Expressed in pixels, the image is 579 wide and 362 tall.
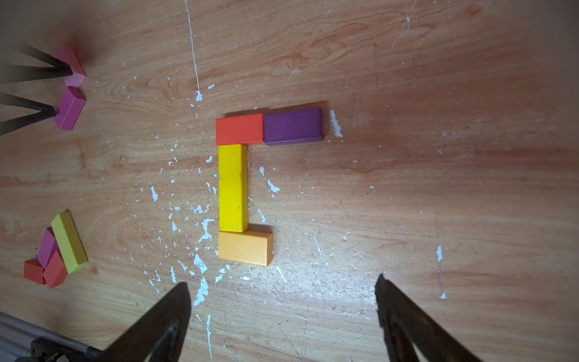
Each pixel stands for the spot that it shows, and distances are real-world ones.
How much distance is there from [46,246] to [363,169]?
510 millimetres

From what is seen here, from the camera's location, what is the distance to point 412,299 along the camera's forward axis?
0.592 ft

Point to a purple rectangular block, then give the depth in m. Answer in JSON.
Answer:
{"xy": [292, 125], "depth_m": 0.203}

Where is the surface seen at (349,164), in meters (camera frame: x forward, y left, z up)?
(0.198, -0.065, 0.012)

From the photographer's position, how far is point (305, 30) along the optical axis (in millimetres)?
214

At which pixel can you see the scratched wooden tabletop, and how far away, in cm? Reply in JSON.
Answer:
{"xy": [438, 187], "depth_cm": 17.4}

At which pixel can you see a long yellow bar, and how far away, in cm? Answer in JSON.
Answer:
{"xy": [232, 187], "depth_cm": 22.6}

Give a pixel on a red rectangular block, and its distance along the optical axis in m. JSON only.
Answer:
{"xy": [240, 129], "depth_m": 0.222}

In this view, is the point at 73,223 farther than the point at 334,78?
Yes

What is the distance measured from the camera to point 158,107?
0.919 ft

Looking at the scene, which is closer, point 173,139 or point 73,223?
point 173,139

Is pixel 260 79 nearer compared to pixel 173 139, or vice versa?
pixel 260 79

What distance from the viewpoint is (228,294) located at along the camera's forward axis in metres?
0.243

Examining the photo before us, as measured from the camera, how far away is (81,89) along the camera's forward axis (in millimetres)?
336

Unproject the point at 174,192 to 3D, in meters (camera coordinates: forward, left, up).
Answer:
(0.270, 0.146, -0.020)

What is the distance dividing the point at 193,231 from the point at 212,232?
0.029 meters

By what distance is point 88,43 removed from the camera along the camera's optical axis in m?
0.330

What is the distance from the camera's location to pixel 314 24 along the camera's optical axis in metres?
0.211

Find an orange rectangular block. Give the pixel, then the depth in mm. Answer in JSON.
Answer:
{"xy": [245, 248], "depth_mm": 219}

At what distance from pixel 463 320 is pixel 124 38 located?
51.0 centimetres

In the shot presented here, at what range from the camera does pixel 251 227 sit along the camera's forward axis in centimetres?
23.3

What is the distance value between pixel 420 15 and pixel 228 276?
315 mm
